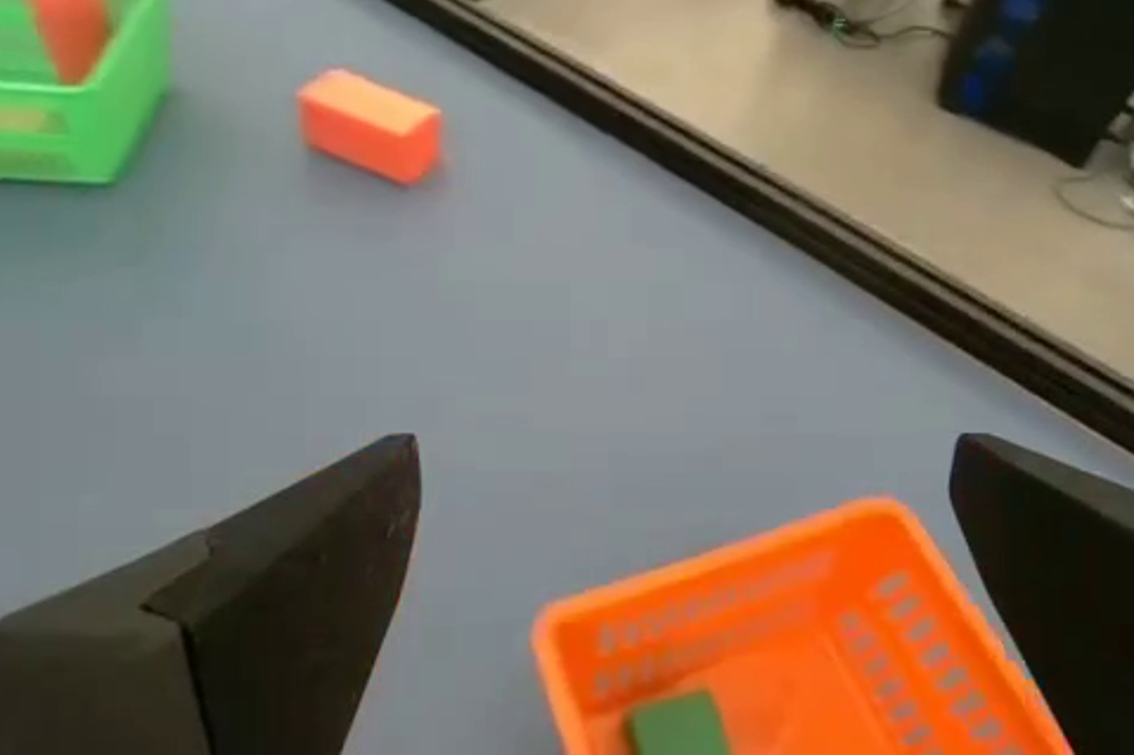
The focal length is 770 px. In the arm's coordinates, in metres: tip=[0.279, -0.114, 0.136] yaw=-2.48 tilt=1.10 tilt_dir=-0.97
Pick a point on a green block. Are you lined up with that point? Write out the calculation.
Green block: pixel (673, 723)
Going straight down, the gripper lands at: (591, 731)
Error right in the picture ≈ 0.021 m
Error up in the picture ≈ 0.000 m
Picture right, in the arm's axes = (cos(yaw), sin(yaw)) = (cos(-2.48), sin(-2.48)) = (-0.789, -0.614)
Picture up, in the arm's axes = (-sin(yaw), cos(yaw)) = (0.614, -0.789)
Move = error right × picture right + error up × picture up = 0.021 × (-0.789, -0.614) + 0.000 × (0.614, -0.789) = (-0.017, -0.013) m
Goal = tip + move = (0.279, -0.114) + (-0.017, -0.013) = (0.262, -0.127) m
Distance to move = √((-0.017)² + (-0.013)²) = 0.021 m
Lined up (within 0.02 m)? 0.021 ≥ 0.02, so no
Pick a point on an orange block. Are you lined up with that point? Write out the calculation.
Orange block: pixel (368, 126)
Going straight down, the gripper lands at: (591, 731)
Error right in the picture ≈ -0.110 m
Error up in the picture ≈ 0.244 m
Picture right, in the arm's axes = (cos(yaw), sin(yaw)) = (cos(-2.48), sin(-2.48)) = (-0.789, -0.614)
Picture up, in the arm's axes = (-sin(yaw), cos(yaw)) = (0.614, -0.789)
Move = error right × picture right + error up × picture up = -0.110 × (-0.789, -0.614) + 0.244 × (0.614, -0.789) = (0.237, -0.125) m
Goal = tip + move = (0.279, -0.114) + (0.237, -0.125) = (0.516, -0.239) m
Distance to move = √(0.237² + (-0.125)²) = 0.268 m
Lined up (within 0.02 m)? 0.268 ≥ 0.02, so no
